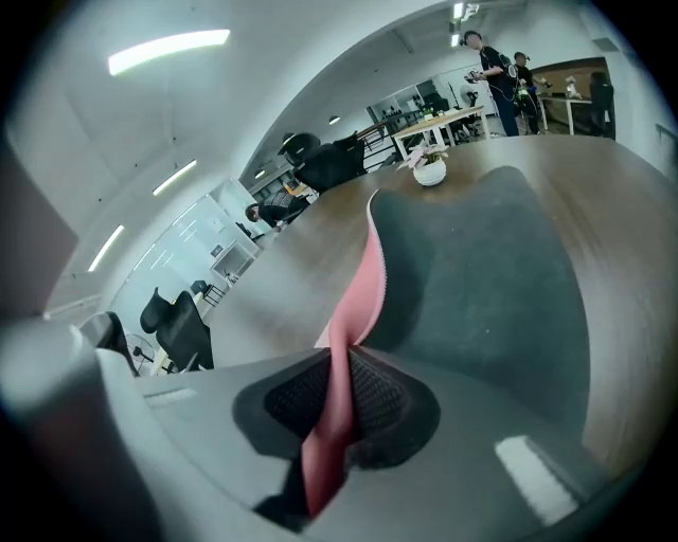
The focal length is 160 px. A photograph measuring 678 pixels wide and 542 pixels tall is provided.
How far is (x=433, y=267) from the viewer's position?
0.472 feet

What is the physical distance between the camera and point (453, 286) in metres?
0.130

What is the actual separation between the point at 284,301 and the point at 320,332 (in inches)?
4.78

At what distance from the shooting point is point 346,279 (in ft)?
0.723

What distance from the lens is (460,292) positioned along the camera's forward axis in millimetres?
124

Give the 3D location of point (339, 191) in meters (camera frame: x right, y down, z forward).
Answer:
(-0.009, -0.329, 0.648)

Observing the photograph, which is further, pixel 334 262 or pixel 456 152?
pixel 456 152

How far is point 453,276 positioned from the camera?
0.135 metres

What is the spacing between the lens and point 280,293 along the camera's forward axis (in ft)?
0.985

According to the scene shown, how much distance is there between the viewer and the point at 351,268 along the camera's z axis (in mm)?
232

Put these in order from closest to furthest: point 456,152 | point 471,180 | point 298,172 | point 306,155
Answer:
point 471,180 → point 456,152 → point 306,155 → point 298,172

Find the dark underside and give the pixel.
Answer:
(486, 276)

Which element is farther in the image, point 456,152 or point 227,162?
point 227,162

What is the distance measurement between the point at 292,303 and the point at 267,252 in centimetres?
42.0

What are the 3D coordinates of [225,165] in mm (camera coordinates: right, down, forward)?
(-3463, -3018, 3613)

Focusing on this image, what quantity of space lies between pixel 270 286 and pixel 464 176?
0.475m

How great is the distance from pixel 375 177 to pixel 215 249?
15.936 feet

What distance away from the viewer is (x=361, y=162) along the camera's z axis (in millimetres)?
1692
